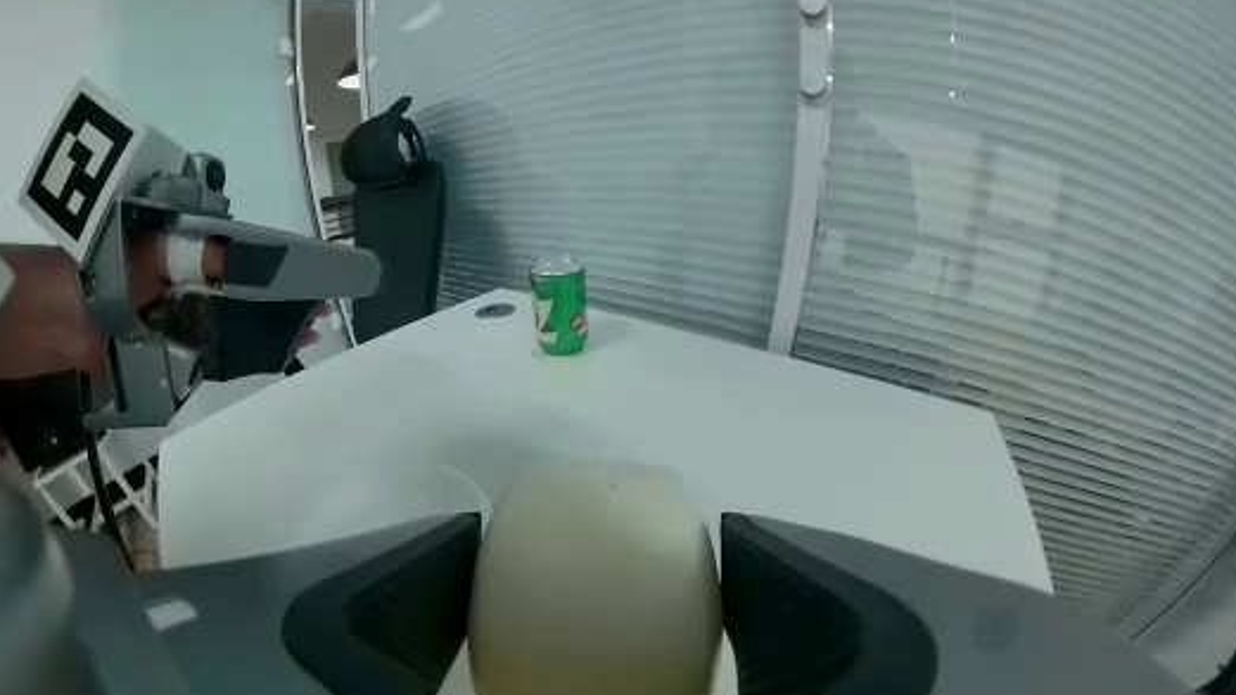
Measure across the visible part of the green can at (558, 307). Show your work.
Actual size ≈ 11.6 cm
Opposite edges: (556, 257), (560, 354)
Size in pixels = sqrt((560 - 556)^2 + (354 - 257)^2) = 97 px
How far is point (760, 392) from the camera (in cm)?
36.4
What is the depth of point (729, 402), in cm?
35.2
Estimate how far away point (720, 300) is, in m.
0.525
